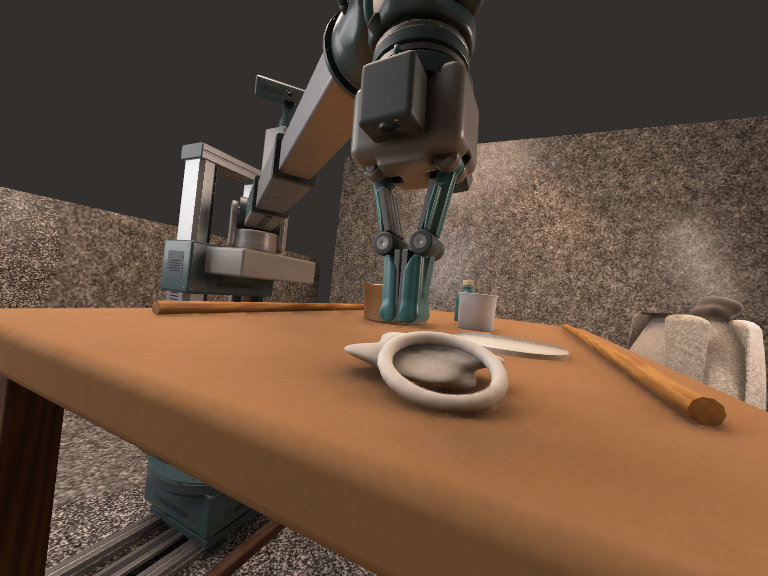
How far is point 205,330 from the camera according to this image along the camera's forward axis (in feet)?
1.35

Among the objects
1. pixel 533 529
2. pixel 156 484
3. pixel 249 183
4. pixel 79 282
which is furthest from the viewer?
pixel 79 282

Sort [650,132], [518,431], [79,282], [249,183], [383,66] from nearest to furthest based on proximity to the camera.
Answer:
[383,66] < [518,431] < [249,183] < [79,282] < [650,132]

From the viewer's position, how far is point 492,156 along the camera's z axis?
10.478ft

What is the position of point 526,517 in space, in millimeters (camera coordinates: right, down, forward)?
(52, 84, 117)

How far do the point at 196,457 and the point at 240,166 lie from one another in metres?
1.22

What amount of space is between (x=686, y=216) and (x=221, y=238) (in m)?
3.96

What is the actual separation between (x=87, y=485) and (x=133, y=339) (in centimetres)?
143.3

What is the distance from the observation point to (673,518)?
0.12m

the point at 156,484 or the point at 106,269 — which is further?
the point at 106,269

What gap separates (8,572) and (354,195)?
3.76 m

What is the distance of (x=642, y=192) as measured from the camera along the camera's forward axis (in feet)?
8.74

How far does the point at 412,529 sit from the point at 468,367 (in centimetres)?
15.8

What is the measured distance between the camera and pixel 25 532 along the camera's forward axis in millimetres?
398

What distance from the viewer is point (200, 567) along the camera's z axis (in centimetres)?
92.9

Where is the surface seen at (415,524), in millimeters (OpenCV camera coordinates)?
(13, 94, 128)

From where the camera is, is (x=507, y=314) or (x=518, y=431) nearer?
(x=518, y=431)

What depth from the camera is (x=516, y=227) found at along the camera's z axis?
10.050ft

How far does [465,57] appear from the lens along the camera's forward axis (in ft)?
0.63

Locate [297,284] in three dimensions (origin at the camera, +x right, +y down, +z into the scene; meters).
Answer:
(-1.092, -0.044, 4.039)

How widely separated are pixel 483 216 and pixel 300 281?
247.8 cm

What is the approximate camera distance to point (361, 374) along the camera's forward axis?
0.28 meters

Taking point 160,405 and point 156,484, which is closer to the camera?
point 160,405
